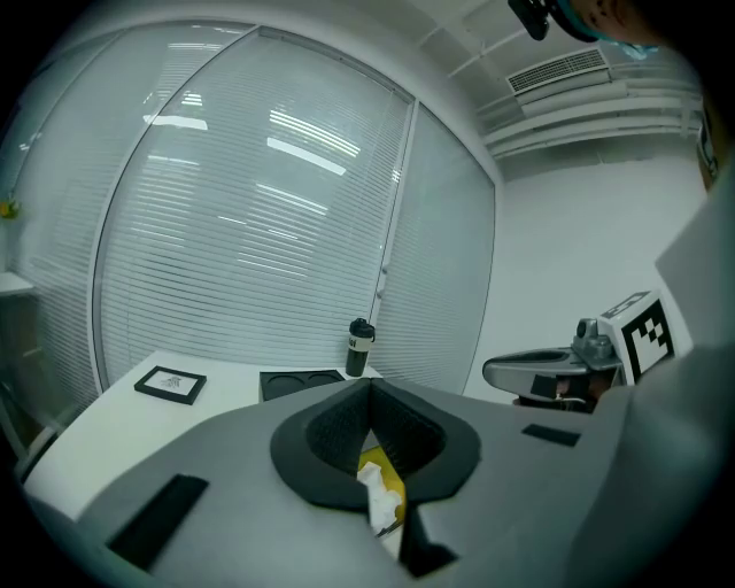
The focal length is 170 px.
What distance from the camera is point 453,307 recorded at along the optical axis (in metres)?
1.00

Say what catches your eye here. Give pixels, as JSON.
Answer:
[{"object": "paper", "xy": [380, 503]}]

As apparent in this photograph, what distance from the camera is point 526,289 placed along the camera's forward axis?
105.6cm

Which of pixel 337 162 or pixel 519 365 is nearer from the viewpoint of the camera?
pixel 519 365

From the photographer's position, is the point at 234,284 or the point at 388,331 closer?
the point at 234,284

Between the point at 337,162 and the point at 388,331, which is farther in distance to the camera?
the point at 388,331

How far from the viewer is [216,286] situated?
42.1 centimetres

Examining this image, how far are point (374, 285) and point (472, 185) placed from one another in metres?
1.15

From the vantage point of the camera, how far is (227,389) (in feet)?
1.07

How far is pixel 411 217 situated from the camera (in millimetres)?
784

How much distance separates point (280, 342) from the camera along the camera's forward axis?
533 millimetres

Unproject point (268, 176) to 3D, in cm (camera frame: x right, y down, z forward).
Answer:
(-33.2, -38.8, 46.1)

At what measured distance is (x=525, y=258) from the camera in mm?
1100

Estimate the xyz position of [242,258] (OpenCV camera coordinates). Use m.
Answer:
(-0.383, -0.105, 0.456)

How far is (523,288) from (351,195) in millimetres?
1381

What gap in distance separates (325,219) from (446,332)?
2.957ft

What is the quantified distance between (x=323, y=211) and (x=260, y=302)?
375 millimetres

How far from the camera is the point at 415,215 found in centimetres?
79.3
